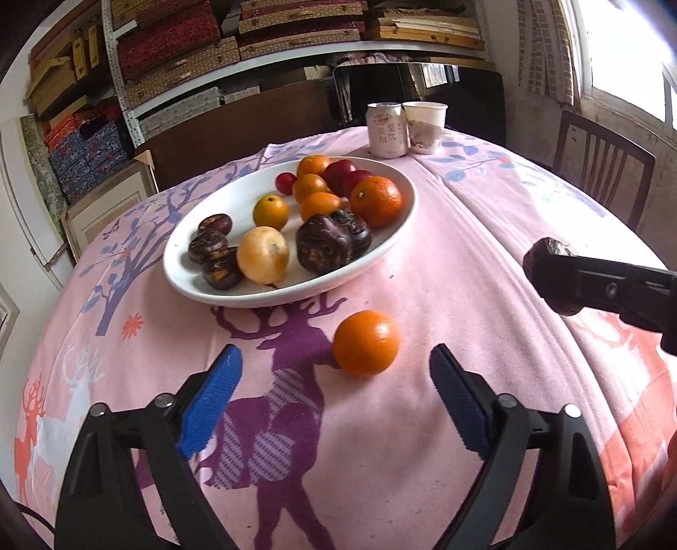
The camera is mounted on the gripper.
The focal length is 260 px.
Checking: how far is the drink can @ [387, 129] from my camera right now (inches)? 13.6 inches
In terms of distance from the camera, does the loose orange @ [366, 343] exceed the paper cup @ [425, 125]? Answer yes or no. no
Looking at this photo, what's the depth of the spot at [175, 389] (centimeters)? 14.6 centimeters
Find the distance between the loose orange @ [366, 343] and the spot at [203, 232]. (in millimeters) 199 millimeters
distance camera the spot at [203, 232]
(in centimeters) 23.4 centimeters
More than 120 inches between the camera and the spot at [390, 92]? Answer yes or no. no
